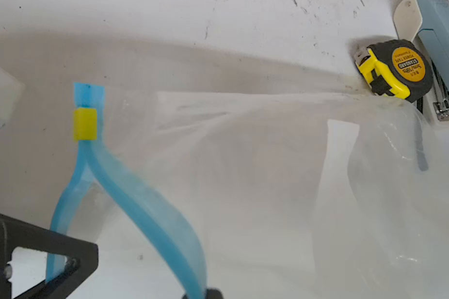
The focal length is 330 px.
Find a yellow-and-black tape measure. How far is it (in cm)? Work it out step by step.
Position in the image: (392, 64)
Edges: (370, 87), (421, 53)
Size in the image = √((421 − 370)² + (87 − 53)²) = 61 px
True size ≈ 6.7 cm
Distance from the camera = focal length × true size / size in the image = 330 × 6.7 / 61 = 36.2 cm
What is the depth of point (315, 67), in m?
0.370
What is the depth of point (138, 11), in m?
0.336
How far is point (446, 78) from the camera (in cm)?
36.1
